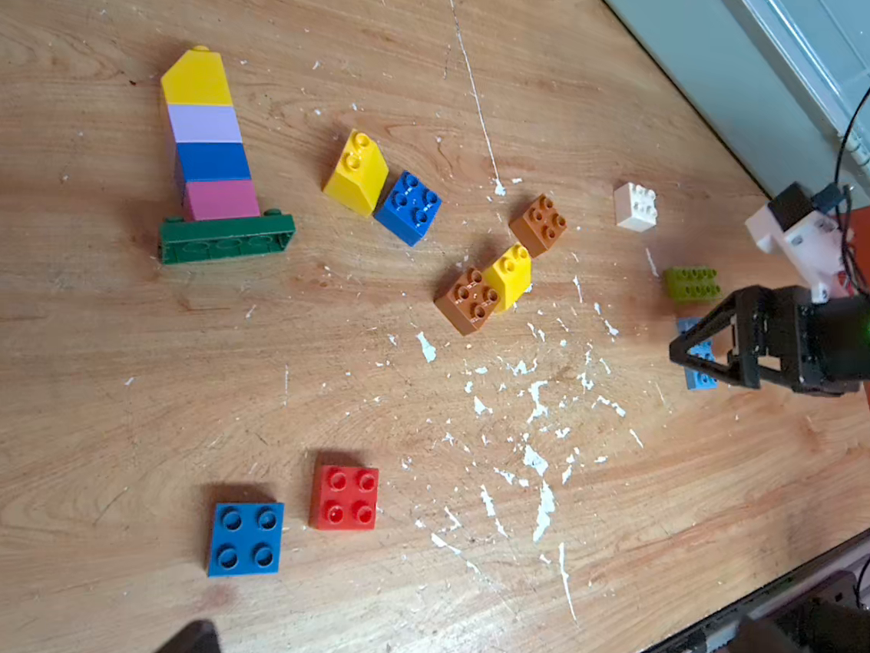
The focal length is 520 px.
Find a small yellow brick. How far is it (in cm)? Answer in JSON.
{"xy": [358, 176], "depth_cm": 31.1}
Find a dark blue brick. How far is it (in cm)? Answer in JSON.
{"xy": [410, 207], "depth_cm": 33.5}
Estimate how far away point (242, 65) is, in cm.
31.4
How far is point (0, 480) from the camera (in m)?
0.223
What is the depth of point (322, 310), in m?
0.312
